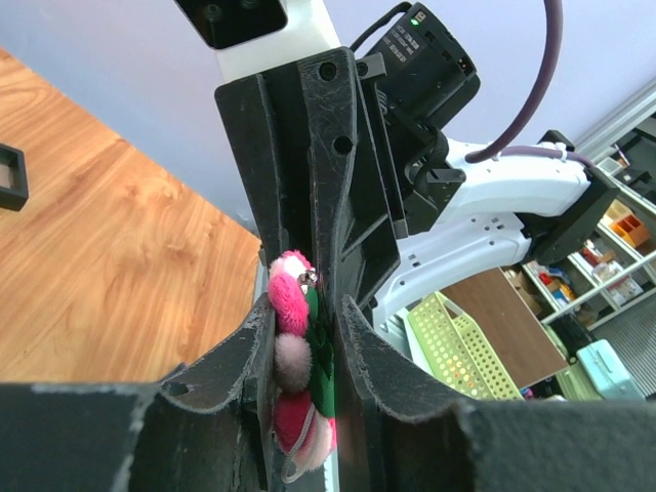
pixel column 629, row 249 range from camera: 4142 mm.
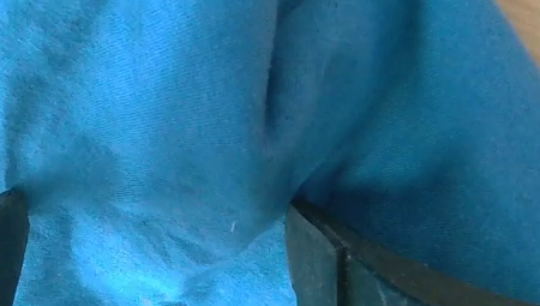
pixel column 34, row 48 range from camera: 103 mm.
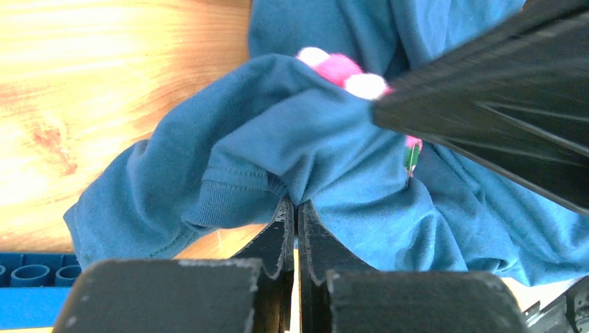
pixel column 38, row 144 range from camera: 147 mm.
